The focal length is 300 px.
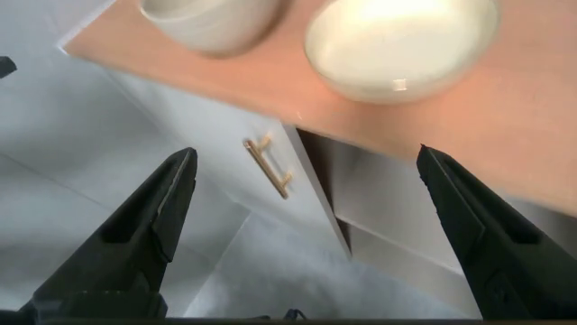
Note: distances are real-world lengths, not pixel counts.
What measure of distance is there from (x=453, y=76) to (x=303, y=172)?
0.795 ft

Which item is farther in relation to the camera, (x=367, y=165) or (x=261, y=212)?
(x=261, y=212)

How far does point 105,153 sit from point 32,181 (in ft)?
0.421

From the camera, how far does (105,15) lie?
0.501 metres

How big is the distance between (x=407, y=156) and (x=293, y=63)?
0.479 feet

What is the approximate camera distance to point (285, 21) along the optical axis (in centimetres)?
33.3

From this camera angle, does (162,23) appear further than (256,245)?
No

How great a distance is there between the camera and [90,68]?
538 millimetres

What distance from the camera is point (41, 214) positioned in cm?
56.2

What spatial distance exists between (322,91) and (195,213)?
0.744 m

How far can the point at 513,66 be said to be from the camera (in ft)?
0.707

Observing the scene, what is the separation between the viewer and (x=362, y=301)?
34.15 inches

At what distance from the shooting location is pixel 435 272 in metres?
0.720

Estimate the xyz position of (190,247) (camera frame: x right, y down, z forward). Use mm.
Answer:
(-308, 268, 928)

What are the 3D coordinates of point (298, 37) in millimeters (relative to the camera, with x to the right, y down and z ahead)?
(11, -131, 307)

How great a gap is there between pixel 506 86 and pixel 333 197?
0.425 metres

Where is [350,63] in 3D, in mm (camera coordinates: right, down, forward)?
(55, -88, 263)

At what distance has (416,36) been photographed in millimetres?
261

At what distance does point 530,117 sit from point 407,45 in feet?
0.375

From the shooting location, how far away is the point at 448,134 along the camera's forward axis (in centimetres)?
19.7

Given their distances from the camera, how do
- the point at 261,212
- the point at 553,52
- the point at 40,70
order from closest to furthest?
the point at 553,52 → the point at 40,70 → the point at 261,212

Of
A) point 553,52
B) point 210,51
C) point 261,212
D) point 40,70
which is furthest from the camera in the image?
point 261,212
